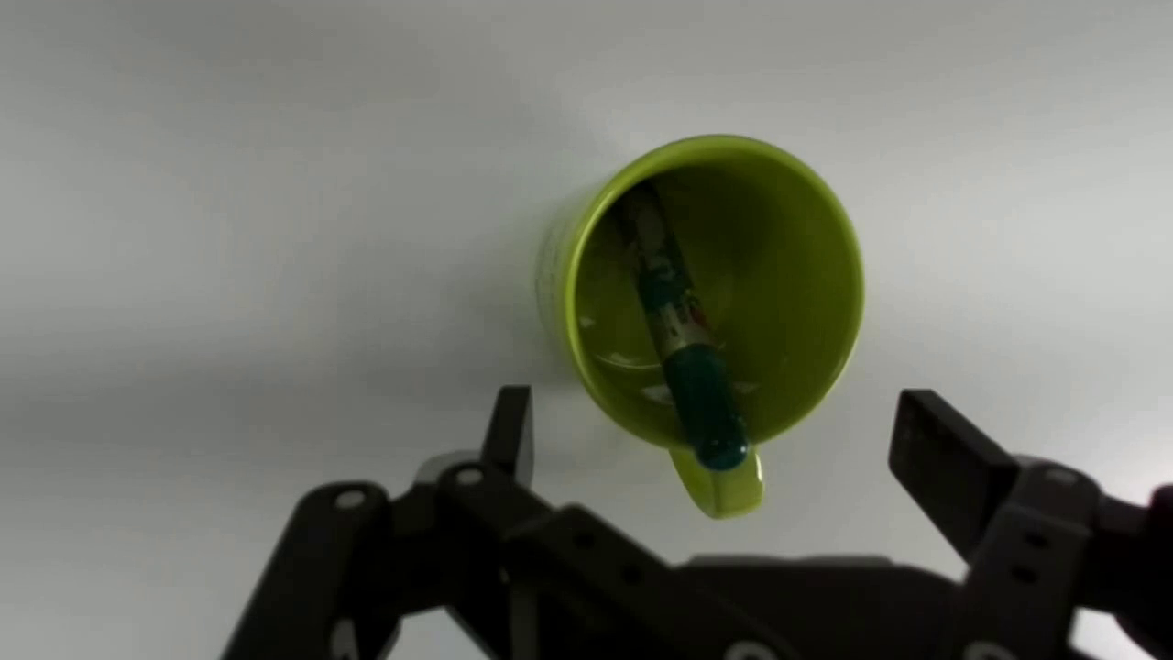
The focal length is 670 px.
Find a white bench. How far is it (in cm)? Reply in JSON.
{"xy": [230, 184], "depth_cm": 24.5}
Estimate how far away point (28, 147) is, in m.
0.234
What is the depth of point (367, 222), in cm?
25.4
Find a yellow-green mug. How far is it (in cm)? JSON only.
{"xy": [806, 276], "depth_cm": 21.3}
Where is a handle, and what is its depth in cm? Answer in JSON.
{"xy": [736, 497], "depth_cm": 21.0}
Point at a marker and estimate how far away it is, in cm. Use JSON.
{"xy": [702, 395], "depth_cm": 18.4}
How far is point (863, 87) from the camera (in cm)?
27.5
